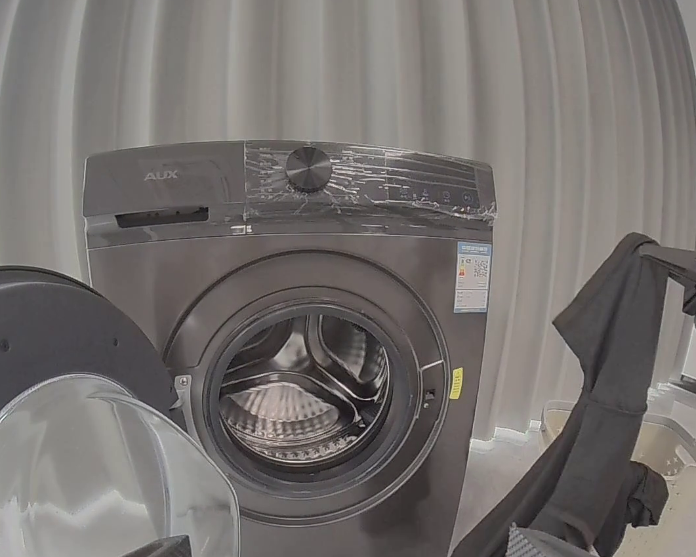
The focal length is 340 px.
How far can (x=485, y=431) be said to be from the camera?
1.132m

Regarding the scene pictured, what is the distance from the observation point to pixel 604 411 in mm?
301

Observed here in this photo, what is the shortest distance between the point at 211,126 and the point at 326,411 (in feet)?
2.484

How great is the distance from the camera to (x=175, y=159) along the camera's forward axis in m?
0.404

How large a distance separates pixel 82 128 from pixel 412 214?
76.4 centimetres

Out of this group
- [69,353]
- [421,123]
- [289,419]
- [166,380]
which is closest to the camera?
[69,353]

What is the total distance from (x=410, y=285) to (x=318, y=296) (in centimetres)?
13.5

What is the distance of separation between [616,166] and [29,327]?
1.764 metres

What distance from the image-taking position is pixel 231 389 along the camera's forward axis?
725 millimetres

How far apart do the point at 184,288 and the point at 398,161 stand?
335 millimetres

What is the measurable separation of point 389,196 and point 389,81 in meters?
0.611

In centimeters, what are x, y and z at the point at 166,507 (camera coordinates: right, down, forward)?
(-22.0, 26.1, 31.2)

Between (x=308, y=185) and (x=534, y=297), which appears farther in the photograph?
(x=534, y=297)

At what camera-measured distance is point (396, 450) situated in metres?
0.522

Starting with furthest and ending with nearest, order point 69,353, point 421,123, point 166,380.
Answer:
point 421,123 → point 166,380 → point 69,353

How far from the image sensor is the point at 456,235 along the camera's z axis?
20.20 inches

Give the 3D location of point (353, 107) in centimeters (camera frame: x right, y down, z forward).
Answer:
(1.7, -48.3, 94.6)

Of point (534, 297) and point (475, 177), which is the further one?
point (534, 297)

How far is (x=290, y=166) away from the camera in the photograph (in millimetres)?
429

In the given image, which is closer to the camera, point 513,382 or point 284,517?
point 284,517

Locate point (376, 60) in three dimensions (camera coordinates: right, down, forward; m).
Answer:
(0.078, -0.618, 0.916)

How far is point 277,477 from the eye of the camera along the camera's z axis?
0.487 m

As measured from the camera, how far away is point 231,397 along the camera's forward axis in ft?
2.368
